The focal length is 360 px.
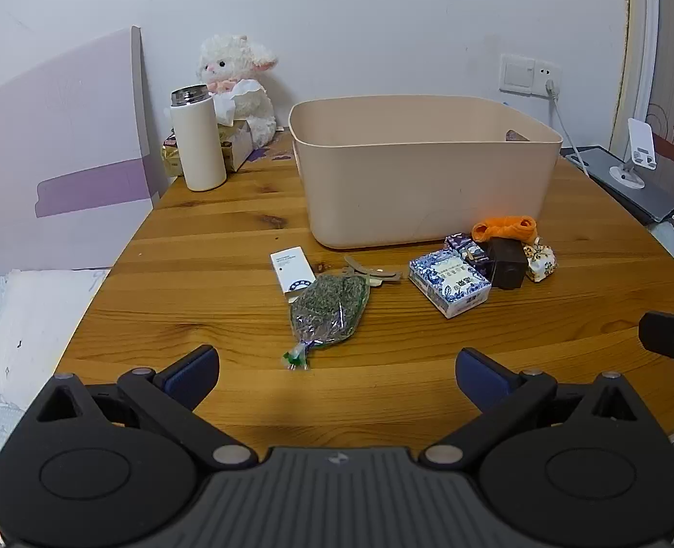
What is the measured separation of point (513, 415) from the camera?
73mm

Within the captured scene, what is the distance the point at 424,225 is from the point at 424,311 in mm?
93

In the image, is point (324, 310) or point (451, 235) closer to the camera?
point (324, 310)

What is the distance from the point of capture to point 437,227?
0.351 m

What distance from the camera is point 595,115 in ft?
2.295

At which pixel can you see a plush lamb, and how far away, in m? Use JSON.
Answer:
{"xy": [241, 87], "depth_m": 0.556}

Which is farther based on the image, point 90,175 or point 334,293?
point 90,175

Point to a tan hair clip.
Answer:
(372,276)

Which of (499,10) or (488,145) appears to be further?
(499,10)

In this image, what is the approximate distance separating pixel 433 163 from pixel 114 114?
0.663m

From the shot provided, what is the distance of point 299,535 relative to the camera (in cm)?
4.2

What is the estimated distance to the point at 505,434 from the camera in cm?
6.7

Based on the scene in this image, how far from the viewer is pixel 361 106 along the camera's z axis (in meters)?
0.447

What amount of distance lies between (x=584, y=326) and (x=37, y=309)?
103.7 cm

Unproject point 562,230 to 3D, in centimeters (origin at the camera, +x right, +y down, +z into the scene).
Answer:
(28.2, -5.2, 38.7)

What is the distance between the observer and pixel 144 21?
0.540m

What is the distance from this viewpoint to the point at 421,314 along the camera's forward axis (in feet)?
0.976

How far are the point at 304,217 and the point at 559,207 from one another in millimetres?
353

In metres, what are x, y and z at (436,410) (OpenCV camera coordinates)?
(0.067, 0.093, 0.226)
